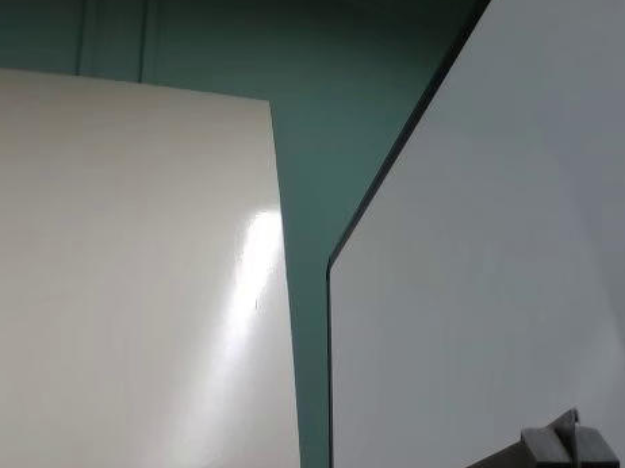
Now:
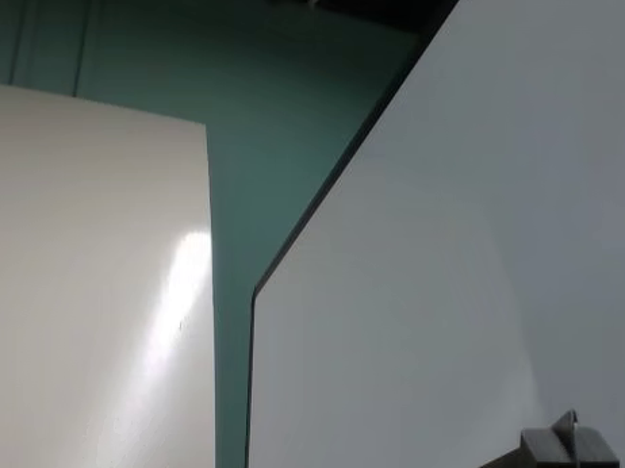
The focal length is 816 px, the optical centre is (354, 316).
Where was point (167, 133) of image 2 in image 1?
[231, 112]
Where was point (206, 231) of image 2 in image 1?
[276, 210]
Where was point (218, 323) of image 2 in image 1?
[293, 300]
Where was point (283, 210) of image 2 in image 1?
[351, 182]
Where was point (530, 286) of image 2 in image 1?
out of view
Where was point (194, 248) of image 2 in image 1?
[265, 226]
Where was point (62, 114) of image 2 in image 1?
[129, 100]
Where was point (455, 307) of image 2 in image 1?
[547, 258]
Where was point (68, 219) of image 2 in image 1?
[141, 205]
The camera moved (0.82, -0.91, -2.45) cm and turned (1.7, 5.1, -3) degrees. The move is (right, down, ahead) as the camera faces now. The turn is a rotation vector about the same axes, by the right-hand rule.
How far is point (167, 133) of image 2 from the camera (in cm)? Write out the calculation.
Same point in image 1: (231, 112)
Lens distortion: small
Corrected for the turn = (231, 112) rotated by (-1.7, -5.1, 3) degrees = (167, 126)
Disparity in y = 126 - 133 = -7 px, too small to triangulate
Depth ≈ 200.0 cm
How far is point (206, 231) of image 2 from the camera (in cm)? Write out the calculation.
Same point in image 1: (276, 210)
Lens distortion: small
Corrected for the turn = (276, 210) rotated by (-1.7, -5.1, 3) degrees = (207, 228)
Disparity in y = 228 - 231 = -3 px, too small to triangulate
Depth ≈ 184.8 cm
